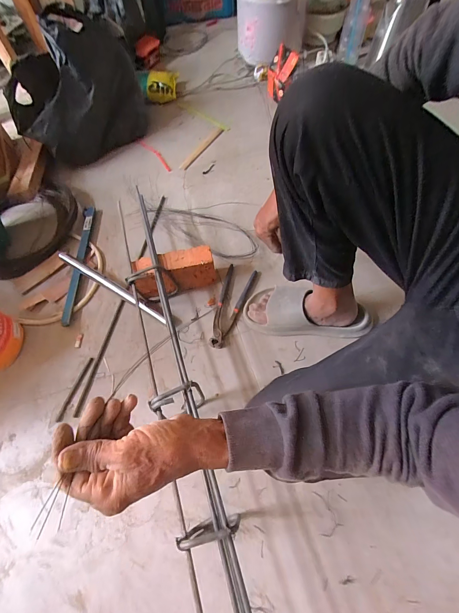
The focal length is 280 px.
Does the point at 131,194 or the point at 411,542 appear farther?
the point at 131,194

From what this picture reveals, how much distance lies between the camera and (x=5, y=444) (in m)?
0.570

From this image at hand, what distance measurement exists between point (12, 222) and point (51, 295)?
30.8 centimetres

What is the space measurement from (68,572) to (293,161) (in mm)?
706

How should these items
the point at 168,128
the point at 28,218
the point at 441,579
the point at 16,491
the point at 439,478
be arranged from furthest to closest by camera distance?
the point at 168,128 → the point at 28,218 → the point at 16,491 → the point at 441,579 → the point at 439,478

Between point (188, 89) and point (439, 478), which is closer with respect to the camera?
point (439, 478)

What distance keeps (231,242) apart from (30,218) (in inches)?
24.19

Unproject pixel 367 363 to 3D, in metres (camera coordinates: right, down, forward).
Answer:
(0.184, 0.075, 0.376)

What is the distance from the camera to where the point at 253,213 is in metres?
0.810

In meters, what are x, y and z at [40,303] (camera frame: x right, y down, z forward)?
(-0.470, -0.007, 0.705)

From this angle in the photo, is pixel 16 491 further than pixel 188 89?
No

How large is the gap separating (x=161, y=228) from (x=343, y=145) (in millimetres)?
598

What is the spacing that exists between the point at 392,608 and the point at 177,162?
1308 mm

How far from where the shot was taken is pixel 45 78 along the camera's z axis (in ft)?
2.597

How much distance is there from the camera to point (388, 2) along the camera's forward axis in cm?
83.5

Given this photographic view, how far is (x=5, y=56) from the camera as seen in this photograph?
3.678 feet

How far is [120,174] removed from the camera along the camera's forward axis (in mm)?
881

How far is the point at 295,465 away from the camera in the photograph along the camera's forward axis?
257 millimetres

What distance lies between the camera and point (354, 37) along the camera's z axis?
3.392 feet

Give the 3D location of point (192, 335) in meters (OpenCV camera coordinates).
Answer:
(-0.086, 0.067, 0.656)

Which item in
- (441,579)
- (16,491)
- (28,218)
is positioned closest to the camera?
(441,579)

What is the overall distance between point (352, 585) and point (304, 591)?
3.00 inches

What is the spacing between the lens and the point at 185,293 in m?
0.708
